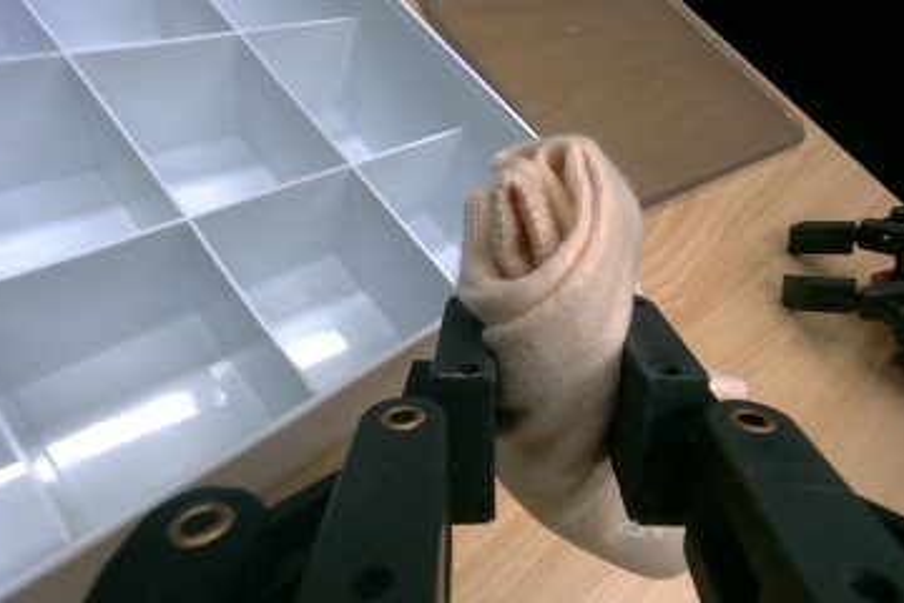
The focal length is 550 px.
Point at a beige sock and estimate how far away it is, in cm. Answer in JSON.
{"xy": [553, 237], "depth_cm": 8.4}
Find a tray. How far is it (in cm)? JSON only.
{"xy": [227, 152], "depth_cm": 25.2}
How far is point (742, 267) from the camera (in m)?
0.356
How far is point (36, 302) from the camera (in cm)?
15.0
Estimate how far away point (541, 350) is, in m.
0.082
